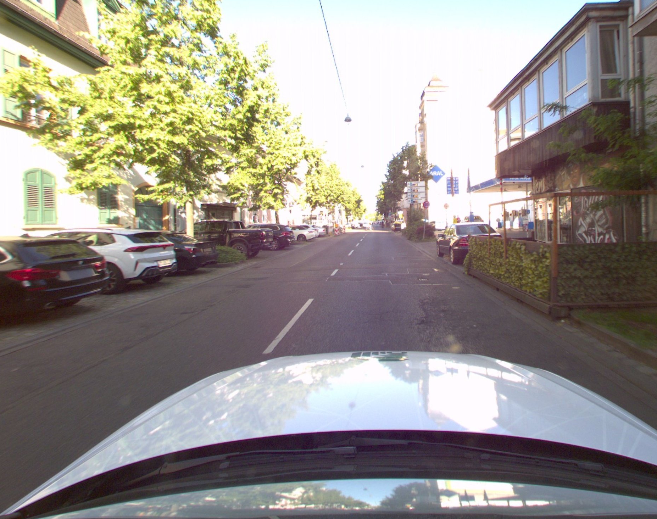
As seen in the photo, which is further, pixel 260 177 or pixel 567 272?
pixel 260 177

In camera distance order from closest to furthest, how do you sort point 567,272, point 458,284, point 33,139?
point 567,272, point 458,284, point 33,139

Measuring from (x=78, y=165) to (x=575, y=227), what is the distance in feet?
59.5

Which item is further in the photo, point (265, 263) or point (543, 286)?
point (265, 263)

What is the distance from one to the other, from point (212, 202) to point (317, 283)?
62.9 feet

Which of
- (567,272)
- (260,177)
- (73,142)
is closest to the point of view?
(567,272)

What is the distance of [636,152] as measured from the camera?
7.58m

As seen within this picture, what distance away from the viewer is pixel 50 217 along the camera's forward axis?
573 inches

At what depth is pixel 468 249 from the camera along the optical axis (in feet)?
30.5

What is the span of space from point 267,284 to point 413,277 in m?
3.89

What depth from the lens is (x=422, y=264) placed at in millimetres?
11935

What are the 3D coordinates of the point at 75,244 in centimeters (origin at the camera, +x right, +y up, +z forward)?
(-484, 34, 745)

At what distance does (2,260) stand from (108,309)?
5.81 feet

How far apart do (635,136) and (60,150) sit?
20.1 meters

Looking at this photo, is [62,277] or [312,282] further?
[312,282]

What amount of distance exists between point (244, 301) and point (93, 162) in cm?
1001

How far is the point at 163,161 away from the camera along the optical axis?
46.3 ft

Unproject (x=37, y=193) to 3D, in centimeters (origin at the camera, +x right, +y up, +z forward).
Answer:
(-1052, 248, 1401)

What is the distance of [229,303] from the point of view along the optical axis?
7.36 metres

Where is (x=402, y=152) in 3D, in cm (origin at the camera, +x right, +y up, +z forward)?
(788, 1108, 3441)

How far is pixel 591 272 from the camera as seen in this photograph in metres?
4.76

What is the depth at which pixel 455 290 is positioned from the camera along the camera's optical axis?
7.50m

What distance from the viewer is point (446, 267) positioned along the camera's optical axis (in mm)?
11231
